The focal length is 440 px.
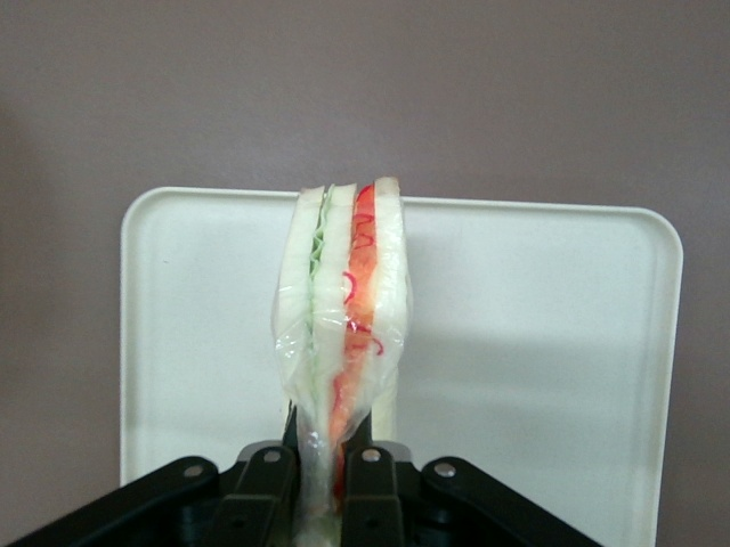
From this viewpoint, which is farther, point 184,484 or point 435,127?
point 435,127

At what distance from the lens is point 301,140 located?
30.8 centimetres

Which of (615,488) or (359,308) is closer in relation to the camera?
(359,308)

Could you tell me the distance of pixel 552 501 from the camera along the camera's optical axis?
1.041 ft

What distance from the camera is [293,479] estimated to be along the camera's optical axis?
112 millimetres

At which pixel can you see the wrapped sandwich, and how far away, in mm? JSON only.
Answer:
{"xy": [342, 331], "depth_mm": 145}

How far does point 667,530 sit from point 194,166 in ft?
1.400

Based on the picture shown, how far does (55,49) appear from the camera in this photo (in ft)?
1.015

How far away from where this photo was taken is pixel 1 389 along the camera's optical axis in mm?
327

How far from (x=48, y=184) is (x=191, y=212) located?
0.107 metres

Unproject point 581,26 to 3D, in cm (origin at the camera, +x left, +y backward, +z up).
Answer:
(-14.4, -29.8, 17.2)

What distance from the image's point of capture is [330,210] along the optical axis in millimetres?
174

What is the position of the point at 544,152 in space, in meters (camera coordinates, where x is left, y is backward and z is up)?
(-0.122, -0.304, 0.088)

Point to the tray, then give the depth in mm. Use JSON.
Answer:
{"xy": [548, 342], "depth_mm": 310}

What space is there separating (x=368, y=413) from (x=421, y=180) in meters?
0.203

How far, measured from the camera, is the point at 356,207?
17.4cm

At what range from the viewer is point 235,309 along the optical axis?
31.6 centimetres

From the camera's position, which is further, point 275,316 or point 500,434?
point 500,434

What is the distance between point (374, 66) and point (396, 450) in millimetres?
259
